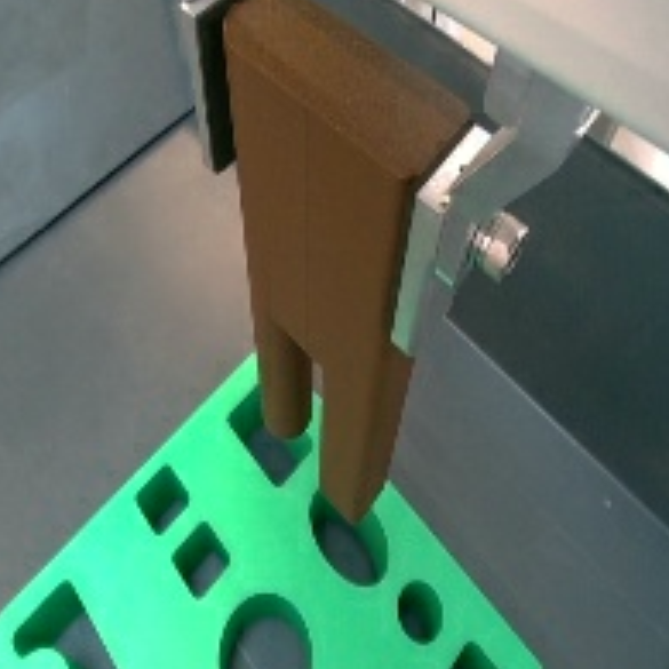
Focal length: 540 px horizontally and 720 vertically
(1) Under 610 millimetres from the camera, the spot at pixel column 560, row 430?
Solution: yes
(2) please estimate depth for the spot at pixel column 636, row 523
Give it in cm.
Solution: 41.0
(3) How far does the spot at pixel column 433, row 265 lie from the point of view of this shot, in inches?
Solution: 4.6
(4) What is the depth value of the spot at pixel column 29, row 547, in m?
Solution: 0.360
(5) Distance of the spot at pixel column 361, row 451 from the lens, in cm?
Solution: 18.5
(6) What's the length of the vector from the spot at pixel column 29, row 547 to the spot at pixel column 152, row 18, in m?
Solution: 0.392
